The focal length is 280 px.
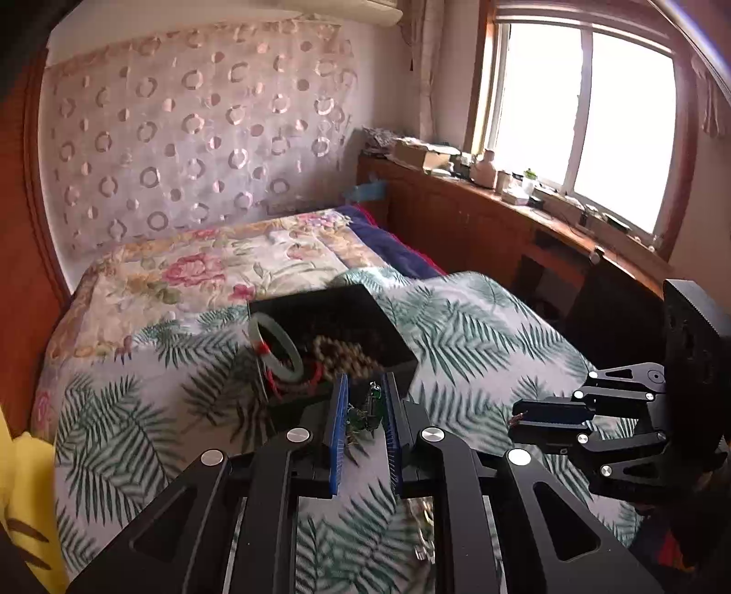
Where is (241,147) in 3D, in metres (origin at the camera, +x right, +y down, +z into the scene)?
(-0.836, -1.105, 1.540)

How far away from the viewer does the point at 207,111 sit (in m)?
1.248

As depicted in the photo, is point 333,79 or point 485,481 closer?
point 485,481

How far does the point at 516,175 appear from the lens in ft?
4.585

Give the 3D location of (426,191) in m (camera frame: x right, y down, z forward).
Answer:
(0.378, -0.735, 1.591)

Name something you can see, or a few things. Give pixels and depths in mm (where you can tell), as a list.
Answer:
- black box [393,361]
- jade bangle [276,345]
- wooden cabinet [494,220]: 1272 mm
- floral bed [219,270]: 920 mm

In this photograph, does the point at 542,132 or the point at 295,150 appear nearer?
the point at 542,132

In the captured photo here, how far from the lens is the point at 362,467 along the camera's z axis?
203 mm

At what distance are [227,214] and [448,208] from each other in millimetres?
1493

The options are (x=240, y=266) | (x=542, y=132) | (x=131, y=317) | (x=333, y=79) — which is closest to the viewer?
(x=131, y=317)

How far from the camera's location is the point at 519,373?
298 mm

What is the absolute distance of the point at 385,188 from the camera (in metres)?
1.841

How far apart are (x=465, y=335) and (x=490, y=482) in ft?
0.974

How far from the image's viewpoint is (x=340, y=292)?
0.990 feet

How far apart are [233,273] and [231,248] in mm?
228

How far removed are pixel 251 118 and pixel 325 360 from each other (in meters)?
1.913

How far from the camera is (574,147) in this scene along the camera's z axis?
1081mm

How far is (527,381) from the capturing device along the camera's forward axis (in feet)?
0.946
